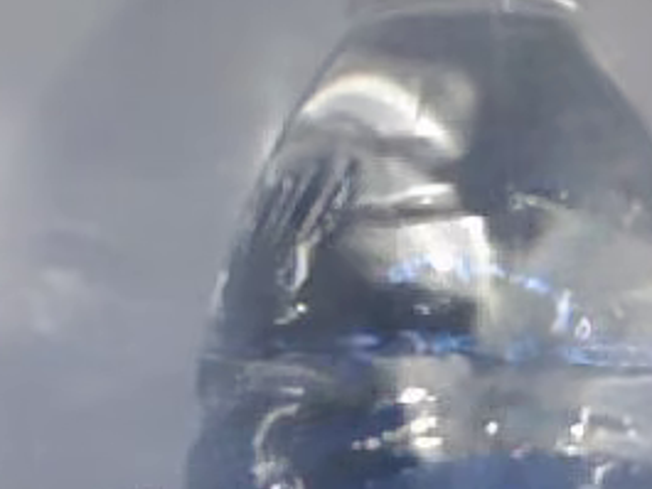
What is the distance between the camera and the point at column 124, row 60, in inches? That's 6.6 inches.
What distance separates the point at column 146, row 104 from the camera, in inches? The camera is 6.6 inches from the point at column 146, row 104.
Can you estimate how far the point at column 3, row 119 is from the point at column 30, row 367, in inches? My estimate is 1.3 inches.
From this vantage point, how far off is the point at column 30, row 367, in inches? Somewhere near 6.3 inches.
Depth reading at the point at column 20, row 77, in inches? 6.7 inches.
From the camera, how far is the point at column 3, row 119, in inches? Roughly 6.6 inches.
